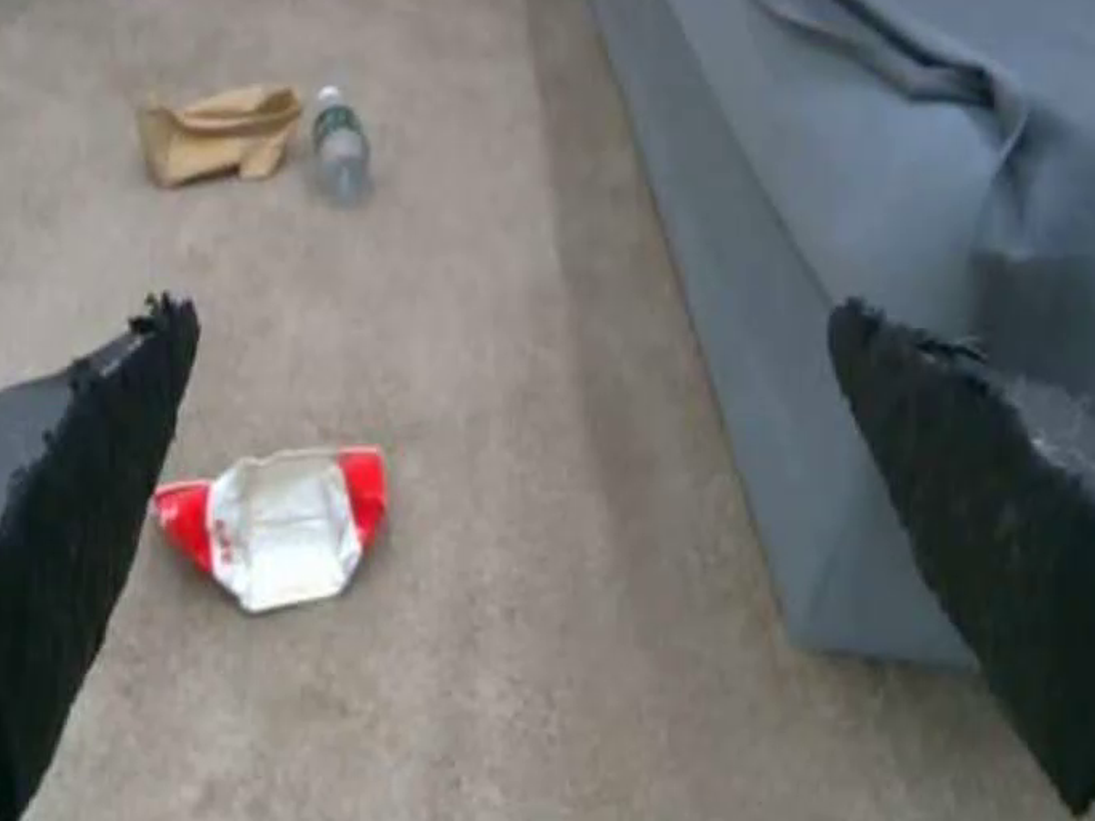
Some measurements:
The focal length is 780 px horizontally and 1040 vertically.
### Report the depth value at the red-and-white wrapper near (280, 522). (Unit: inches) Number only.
20.7

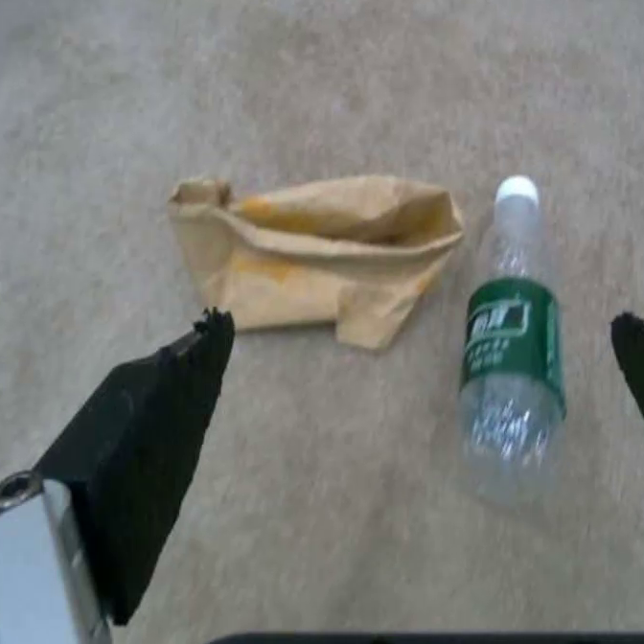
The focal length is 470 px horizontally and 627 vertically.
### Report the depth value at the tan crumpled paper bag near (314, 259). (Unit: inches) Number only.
12.3

